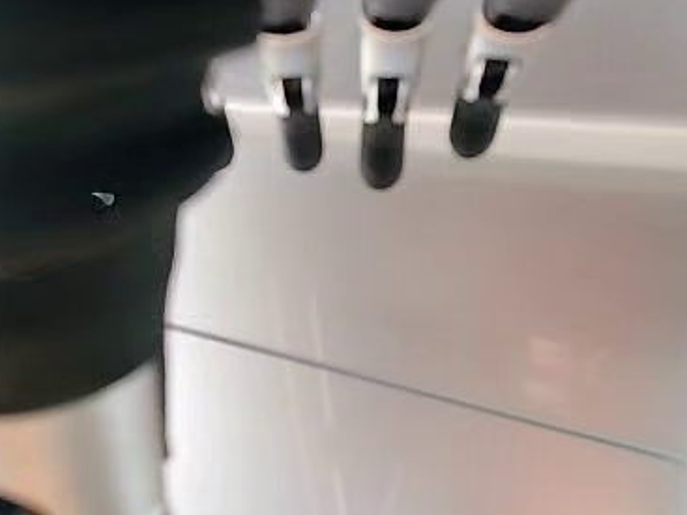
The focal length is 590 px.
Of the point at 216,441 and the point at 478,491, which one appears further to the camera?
the point at 216,441

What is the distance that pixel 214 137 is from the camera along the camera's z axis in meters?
0.07

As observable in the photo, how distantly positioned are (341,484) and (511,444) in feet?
0.54

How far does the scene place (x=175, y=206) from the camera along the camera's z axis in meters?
0.07

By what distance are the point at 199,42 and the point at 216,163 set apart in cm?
1.5

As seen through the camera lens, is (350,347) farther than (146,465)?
Yes

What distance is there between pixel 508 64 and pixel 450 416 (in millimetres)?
471

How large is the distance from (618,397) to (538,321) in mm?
115

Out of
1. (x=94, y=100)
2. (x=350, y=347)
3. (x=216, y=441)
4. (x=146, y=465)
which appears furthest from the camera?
(x=350, y=347)

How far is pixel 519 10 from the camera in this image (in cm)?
14.6

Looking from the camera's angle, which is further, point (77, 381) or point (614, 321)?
point (614, 321)

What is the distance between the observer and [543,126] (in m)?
0.83

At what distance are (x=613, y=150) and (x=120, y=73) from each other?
84.8cm

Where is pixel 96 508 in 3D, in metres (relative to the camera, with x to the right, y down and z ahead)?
(-0.033, 0.034, 0.075)

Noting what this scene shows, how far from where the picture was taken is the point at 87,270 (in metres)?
0.07

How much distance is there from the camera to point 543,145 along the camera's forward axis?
33.40 inches

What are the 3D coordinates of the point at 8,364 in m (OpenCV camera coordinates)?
(-0.039, 0.012, 0.066)

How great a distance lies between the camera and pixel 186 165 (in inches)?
2.81

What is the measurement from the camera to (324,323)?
69.3 cm

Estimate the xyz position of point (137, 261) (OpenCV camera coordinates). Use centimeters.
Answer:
(-2.5, 0.0, 7.1)

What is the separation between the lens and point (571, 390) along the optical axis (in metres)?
0.59

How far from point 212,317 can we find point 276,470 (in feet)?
0.77

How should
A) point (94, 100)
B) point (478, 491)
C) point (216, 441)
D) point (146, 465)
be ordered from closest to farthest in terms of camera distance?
point (94, 100) → point (146, 465) → point (478, 491) → point (216, 441)
